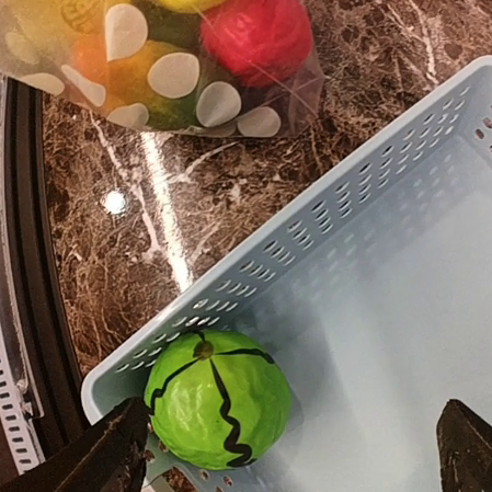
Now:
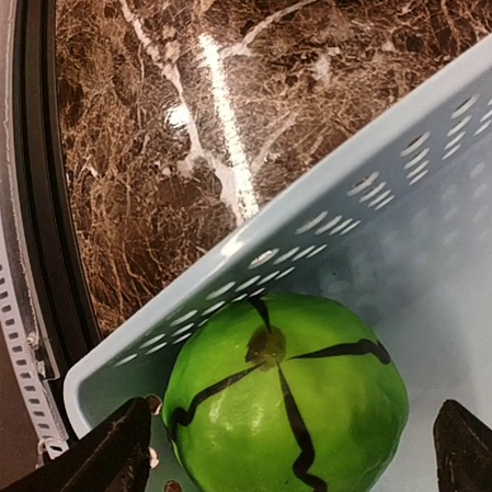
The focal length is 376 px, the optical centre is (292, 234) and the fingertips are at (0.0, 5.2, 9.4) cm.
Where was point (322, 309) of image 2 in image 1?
[233, 333]
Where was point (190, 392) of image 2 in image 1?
[162, 378]
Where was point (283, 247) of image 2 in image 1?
[210, 298]
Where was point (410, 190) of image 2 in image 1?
[287, 268]
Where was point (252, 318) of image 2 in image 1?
[195, 338]
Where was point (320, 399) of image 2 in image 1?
[231, 374]
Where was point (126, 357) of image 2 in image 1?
[122, 367]
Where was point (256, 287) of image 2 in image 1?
[197, 326]
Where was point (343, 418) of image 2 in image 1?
[245, 385]
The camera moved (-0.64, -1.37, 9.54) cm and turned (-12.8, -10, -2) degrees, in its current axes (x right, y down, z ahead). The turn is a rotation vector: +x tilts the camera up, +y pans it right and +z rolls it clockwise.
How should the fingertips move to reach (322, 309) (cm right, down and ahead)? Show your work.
Match in image 1: (233, 333)
Lens distortion: small
Corrected for the turn = (233, 333) rotated by (12.8, 10, 2) degrees = (298, 245)
Parallax in y = 245 - 309 = -64 px
Pixels from centre = 245 - 234 = 11 px
Depth = (focal length * move down - pixels from centre * move ahead) / parallax = (376 * (-1.37) - 11 * 9.54) / (-64) = (-515.12 - 104.94) / (-64) = -620.06 / (-64) = 9.7 cm
Right of the camera = (x - centre x) * depth / focal length = (322 - 292) * 9.7 / 376 = 0.8 cm
Down from the camera = (y - centre y) * depth / focal length = (309 - 234) * 9.7 / 376 = 1.9 cm
Offset = (right, down, depth) - fingertips = (0.8, 1.9, 9.7) - (0.0, 5.2, 9.4) = (0.8, -3.3, 0.3) cm
Between the fingers? no
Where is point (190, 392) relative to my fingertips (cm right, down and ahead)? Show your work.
Match in image 1: (162, 378)
Lens distortion: large, but it has little effect on this depth
Corrected for the turn = (162, 378) rotated by (12.8, 10, 2) degrees = (234, 281)
Parallax in y = 281 - 392 = -111 px
Pixels from centre = 281 - 234 = 47 px
Depth = (focal length * move down - pixels from centre * move ahead) / parallax = (376 * (-1.37) - 47 * 9.54) / (-111) = (-515.12 - 448.38) / (-111) = -963.5 / (-111) = 8.7 cm
Right of the camera: about -2.6 cm
Down from the camera: about 4.0 cm
Offset = (right, down, depth) - fingertips = (-2.6, 4.0, 8.7) - (0.0, 5.2, 9.4) = (-2.6, -1.2, -0.7) cm
Between the fingers? maybe
